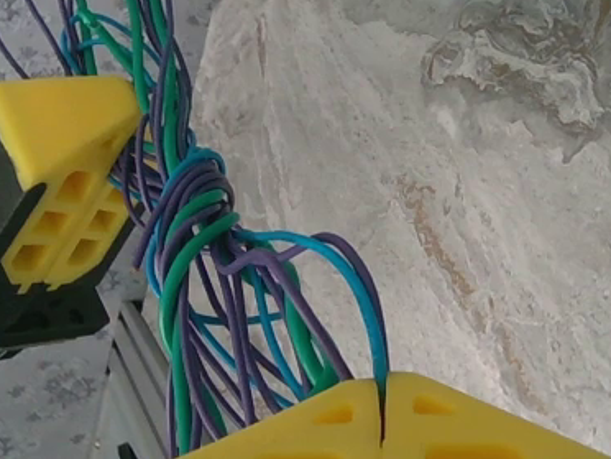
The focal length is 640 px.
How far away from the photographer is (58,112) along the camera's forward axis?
0.597ft

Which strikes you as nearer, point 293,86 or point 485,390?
point 485,390

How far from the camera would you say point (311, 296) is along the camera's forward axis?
362 millimetres

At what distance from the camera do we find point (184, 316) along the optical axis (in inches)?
5.38

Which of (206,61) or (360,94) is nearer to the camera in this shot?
(360,94)

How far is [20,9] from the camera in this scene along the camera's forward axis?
0.535 metres

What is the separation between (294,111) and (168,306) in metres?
0.277

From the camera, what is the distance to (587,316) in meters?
0.210

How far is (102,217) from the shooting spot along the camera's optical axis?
0.686 feet

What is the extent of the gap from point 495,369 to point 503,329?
0.015m

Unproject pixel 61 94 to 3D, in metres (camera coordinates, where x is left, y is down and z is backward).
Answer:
(0.068, -0.038, -0.185)

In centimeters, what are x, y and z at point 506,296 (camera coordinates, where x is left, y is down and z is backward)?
(-7.7, 2.6, -24.1)

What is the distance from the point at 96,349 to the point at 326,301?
399 millimetres

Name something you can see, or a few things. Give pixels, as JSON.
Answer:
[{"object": "purple strand", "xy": [375, 287]}]

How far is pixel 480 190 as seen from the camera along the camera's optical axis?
0.840 feet

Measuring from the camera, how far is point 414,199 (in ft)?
0.958

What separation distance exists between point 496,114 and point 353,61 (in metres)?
0.116

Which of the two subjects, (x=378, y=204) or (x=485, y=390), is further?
(x=378, y=204)
